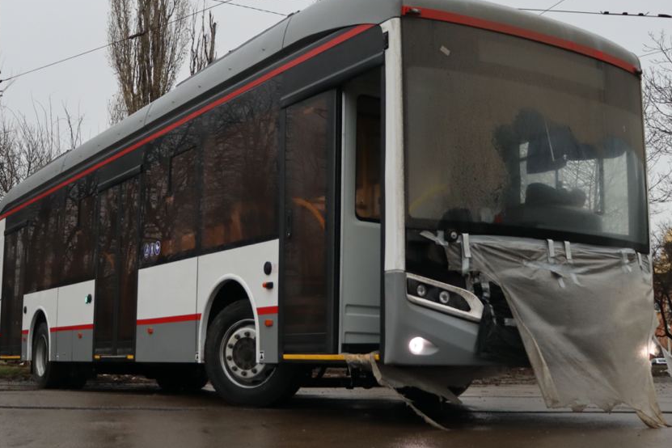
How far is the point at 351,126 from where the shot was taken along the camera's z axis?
7.63 meters

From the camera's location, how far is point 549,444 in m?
6.06

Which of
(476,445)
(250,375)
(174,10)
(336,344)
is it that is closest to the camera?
(476,445)

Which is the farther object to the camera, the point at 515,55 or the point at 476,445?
the point at 515,55

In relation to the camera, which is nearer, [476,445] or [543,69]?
[476,445]

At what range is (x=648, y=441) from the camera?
243 inches

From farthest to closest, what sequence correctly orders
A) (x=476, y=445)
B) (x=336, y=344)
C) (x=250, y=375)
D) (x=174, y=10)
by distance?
(x=174, y=10) → (x=250, y=375) → (x=336, y=344) → (x=476, y=445)

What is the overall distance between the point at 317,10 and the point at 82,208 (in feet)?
19.0

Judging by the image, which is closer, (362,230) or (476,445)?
(476,445)

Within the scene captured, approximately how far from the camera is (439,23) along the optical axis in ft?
24.0

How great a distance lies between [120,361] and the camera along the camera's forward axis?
11209 mm

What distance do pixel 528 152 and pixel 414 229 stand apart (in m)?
1.21

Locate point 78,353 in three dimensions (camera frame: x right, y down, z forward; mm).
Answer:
(-3329, 1676, 12539)

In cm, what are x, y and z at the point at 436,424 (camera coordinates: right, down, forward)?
(72, 145, 712)

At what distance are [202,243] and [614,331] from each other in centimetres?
390

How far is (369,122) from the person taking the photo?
25.2 ft

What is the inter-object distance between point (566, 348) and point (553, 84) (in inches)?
81.6

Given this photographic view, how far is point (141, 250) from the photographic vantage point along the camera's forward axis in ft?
35.3

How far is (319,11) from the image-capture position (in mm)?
8022

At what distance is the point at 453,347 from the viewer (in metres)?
6.86

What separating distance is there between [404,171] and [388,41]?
1.00 metres

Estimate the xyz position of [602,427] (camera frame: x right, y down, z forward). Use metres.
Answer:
(1.97, 1.50, 7.34)

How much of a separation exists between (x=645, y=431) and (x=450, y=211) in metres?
2.03
